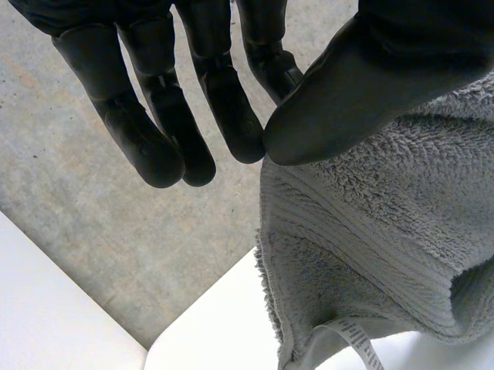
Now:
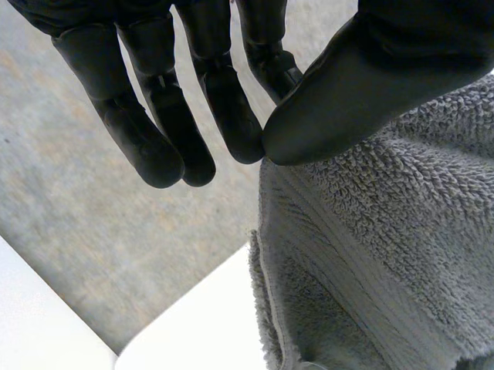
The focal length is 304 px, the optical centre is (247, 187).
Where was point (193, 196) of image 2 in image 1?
[208, 197]
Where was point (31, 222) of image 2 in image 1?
[61, 230]
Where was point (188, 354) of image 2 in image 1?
[214, 345]
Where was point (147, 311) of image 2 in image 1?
[171, 308]
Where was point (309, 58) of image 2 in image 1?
[310, 57]
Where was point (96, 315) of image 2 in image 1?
[125, 314]
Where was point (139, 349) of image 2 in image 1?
[167, 343]
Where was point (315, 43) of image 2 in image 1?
[315, 42]
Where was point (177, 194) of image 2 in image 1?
[192, 196]
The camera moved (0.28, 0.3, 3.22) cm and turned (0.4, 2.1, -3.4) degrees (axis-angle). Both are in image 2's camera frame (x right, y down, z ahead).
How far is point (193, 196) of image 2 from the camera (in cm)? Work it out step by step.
Same point in image 1: (208, 197)
Lens distortion: small
With the camera's turn undone = (208, 197) rotated by (-0.4, -2.1, 3.4) degrees = (196, 197)
Disparity in x = 196 - 193 = 3 px, too small to triangulate
Depth by eye ≈ 66.4 cm
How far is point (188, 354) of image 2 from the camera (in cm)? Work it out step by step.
Same point in image 1: (214, 345)
Lens distortion: small
With the camera's turn undone = (214, 345) rotated by (-0.4, -2.1, 3.4) degrees = (193, 346)
Disparity in y = 346 - 354 = -8 px, too small to triangulate
Depth by eye ≈ 46.7 cm
